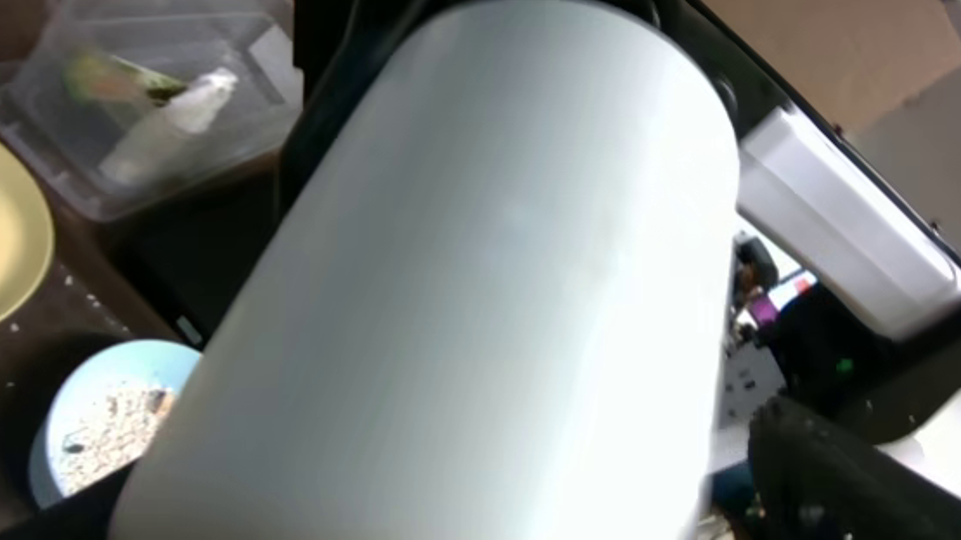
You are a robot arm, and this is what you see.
Do we move right or left to line up with the light blue bowl near column 154, row 364?
Left
Teleop check — nudging the hand 40cm forward, would it still be short of the light blue bowl near column 154, row 364? Write 1 for yes and 0 for no.
0
How far is the yellow plate near column 2, row 225 from the end effector fingertips?
Roughly 41.9cm
